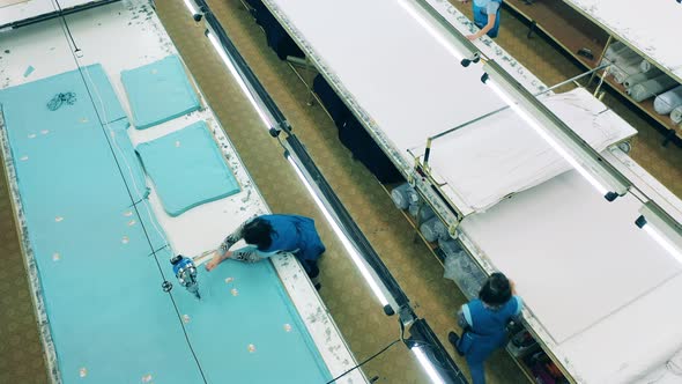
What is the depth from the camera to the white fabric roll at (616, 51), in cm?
523.8
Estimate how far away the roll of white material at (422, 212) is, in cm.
429.3
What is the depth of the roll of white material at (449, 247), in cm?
413.7
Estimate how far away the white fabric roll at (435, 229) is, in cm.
419.5
